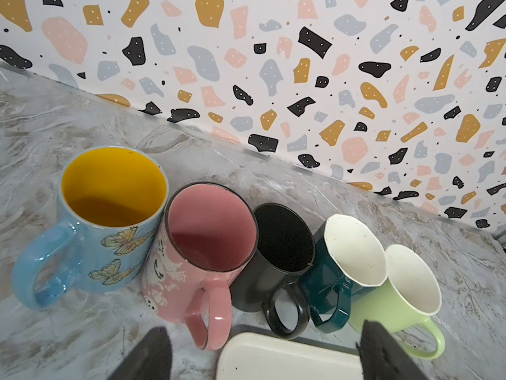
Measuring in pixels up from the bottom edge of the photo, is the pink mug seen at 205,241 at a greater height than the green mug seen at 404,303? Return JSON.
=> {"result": "yes"}
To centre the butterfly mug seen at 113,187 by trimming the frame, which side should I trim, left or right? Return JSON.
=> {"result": "right"}
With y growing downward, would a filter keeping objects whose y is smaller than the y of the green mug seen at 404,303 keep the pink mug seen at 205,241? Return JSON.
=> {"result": "yes"}
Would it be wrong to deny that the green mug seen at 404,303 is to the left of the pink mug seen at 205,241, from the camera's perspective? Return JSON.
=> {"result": "no"}
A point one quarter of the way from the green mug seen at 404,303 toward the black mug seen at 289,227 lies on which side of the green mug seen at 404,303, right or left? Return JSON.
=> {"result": "left"}
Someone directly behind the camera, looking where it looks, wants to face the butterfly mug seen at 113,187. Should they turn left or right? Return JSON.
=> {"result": "left"}
